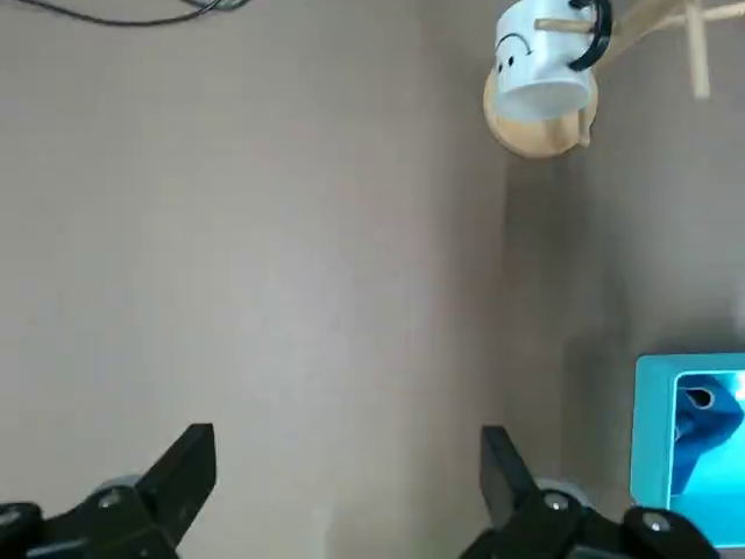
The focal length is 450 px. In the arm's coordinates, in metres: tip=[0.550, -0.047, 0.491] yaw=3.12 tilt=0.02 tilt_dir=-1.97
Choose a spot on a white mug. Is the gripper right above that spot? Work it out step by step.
White mug: at (541, 66)
Where the gripper would land: (371, 284)
Gap right in the image ≈ 0.155 m
Gap up in the image ≈ 0.218 m
Image right, in the arm's axes = (cos(yaw), sin(yaw)) = (cos(3.12), sin(3.12)) = (-1.000, 0.022)
Image up, in the arm's axes = (-sin(yaw), cos(yaw)) = (-0.022, -1.000)
Move = gap right · image right + gap up · image up = 0.155 · (-1.000, 0.022) + 0.218 · (-0.022, -1.000) = (-0.160, -0.215) m
New position = tip + move = (0.550, -0.047) + (-0.160, -0.215) = (0.390, -0.262) m
Distance to move = √((-0.160)² + (-0.215)²) = 0.268 m
Lined up (within 0.02 m)? 0.268 ≥ 0.02, so no
